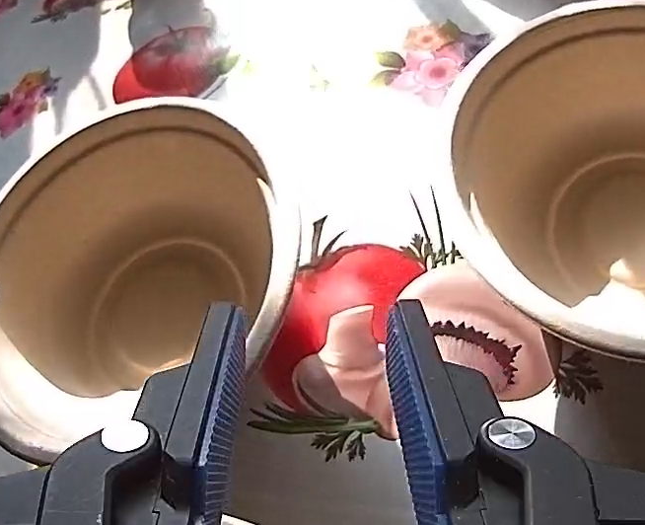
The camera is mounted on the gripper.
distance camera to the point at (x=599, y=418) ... 17 centimetres
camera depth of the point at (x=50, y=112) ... 32 centimetres
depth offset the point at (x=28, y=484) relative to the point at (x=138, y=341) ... -14 centimetres
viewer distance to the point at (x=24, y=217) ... 21 centimetres
